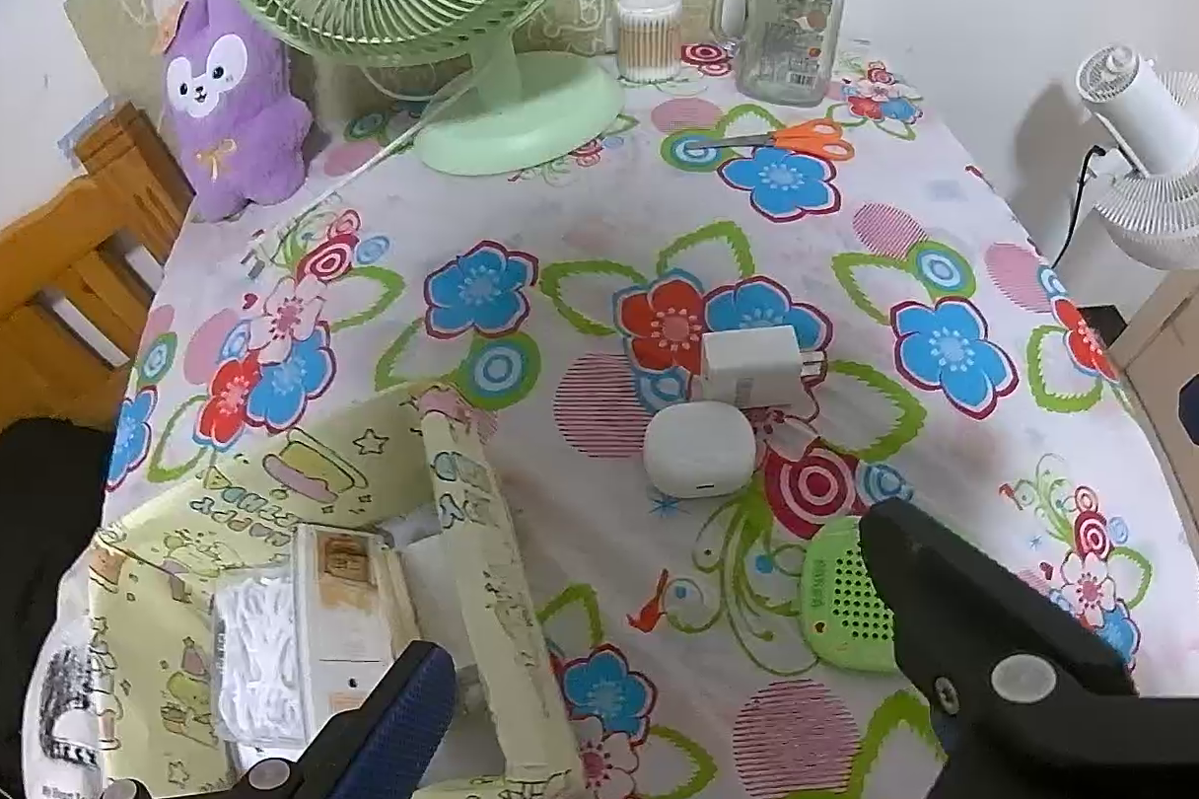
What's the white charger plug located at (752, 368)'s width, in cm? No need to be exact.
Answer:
5 cm
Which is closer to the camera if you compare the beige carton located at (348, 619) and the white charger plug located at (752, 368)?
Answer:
the beige carton
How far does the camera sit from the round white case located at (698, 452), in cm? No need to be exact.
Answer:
28 cm
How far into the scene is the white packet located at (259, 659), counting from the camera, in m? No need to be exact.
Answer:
0.23 m
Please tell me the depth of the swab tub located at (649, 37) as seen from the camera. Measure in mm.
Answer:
402 mm
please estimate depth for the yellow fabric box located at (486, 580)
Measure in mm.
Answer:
184 mm
